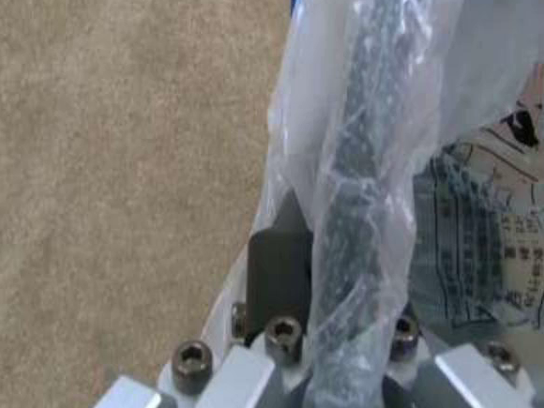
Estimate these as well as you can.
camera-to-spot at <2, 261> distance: 394 millimeters
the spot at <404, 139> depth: 98 millimeters
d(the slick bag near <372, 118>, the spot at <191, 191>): 385 millimeters
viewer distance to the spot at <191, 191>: 469 millimeters
